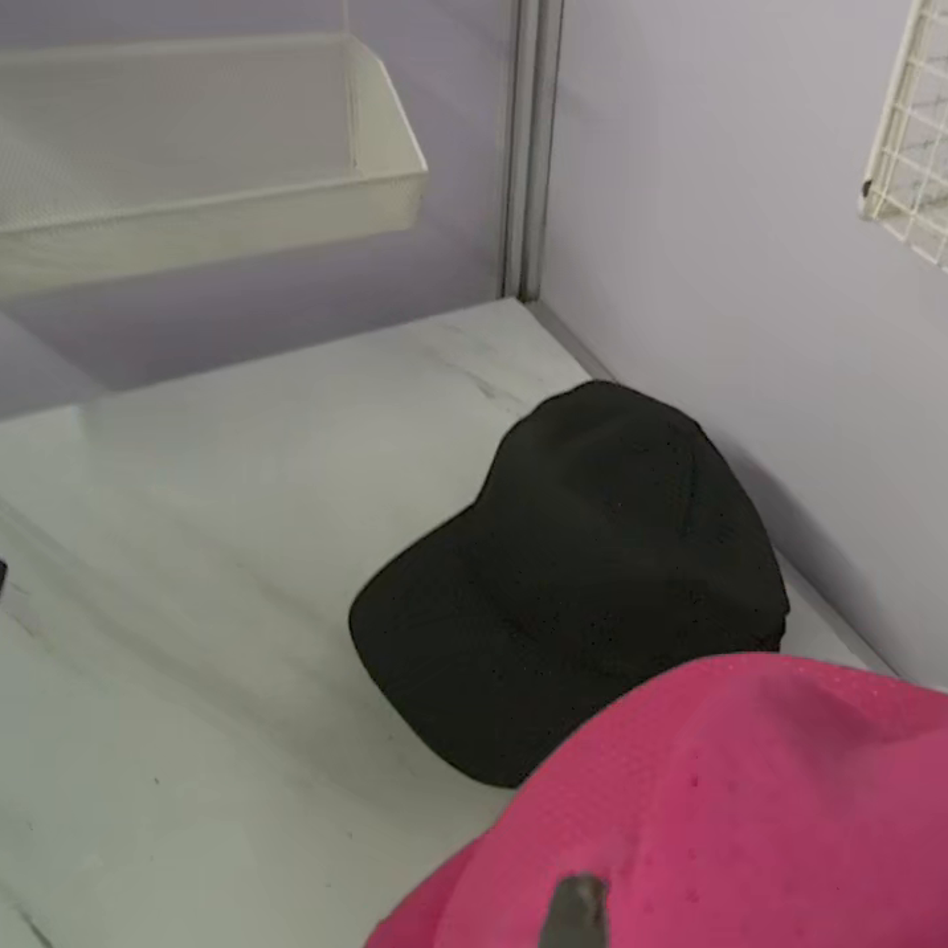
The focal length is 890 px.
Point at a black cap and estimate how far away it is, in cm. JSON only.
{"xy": [600, 572], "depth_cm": 46.5}
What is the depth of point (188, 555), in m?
0.56
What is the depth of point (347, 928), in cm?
40.7
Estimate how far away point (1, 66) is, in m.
0.55
